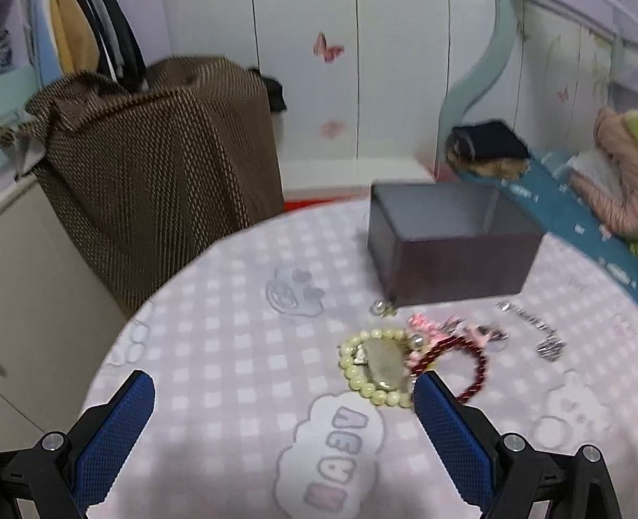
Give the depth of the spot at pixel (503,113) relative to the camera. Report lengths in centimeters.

Approximately 124.3 cm.

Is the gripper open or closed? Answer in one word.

Open

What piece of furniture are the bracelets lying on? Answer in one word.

Table

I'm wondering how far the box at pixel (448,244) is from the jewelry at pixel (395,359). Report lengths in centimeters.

My estimate is 9.1 cm.

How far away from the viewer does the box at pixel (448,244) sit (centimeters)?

Roughly 22.4 cm.

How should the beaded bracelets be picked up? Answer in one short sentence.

Grip them gently and lift slowly so they don't snag on each other.

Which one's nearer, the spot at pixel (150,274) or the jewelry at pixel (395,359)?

I'd say the jewelry at pixel (395,359).

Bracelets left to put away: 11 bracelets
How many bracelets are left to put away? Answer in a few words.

11 bracelets

